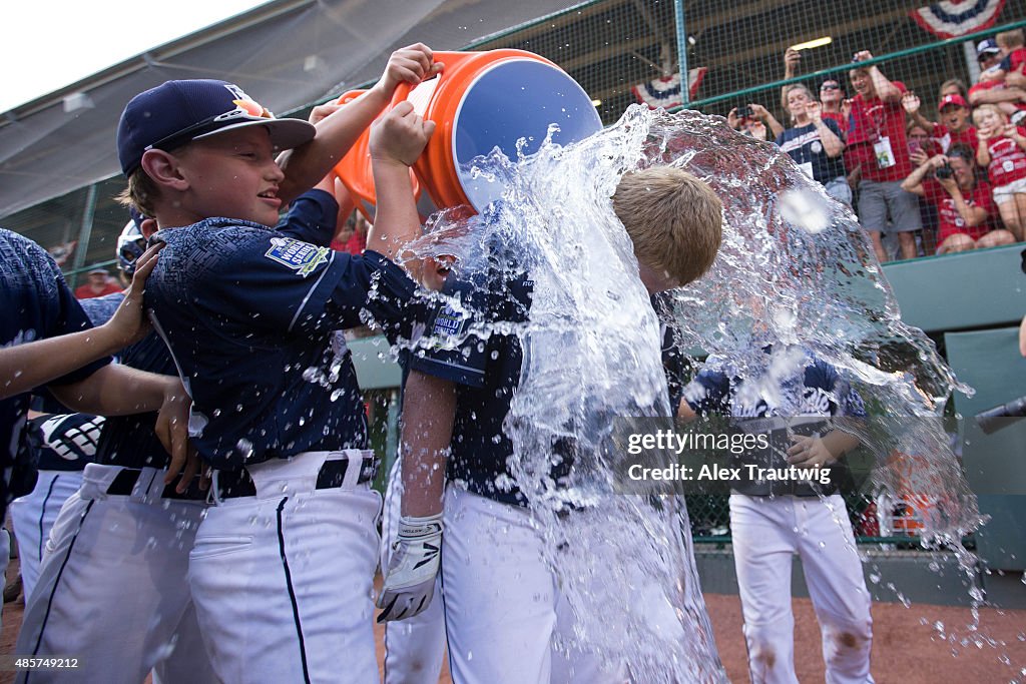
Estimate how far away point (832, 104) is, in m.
5.043
